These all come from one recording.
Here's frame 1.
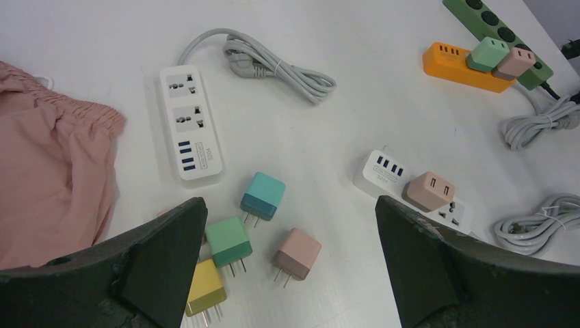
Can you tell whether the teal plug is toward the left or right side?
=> Right.
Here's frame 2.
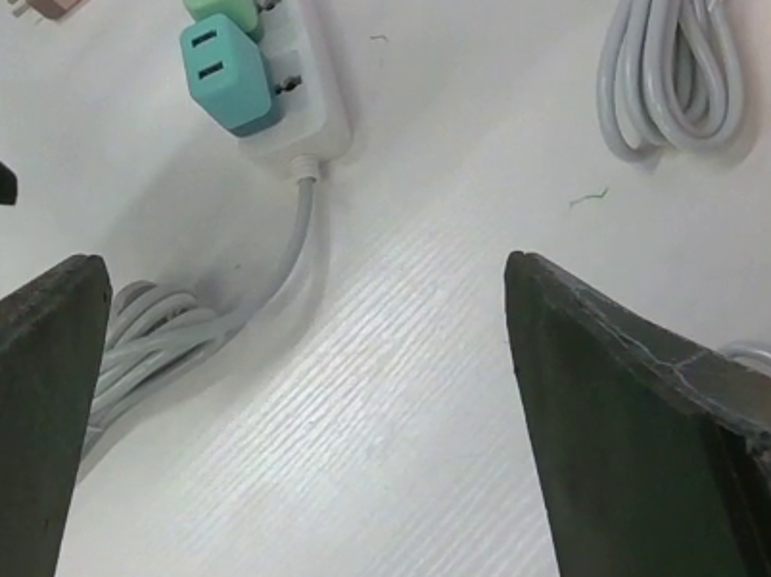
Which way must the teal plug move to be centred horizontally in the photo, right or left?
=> Right.
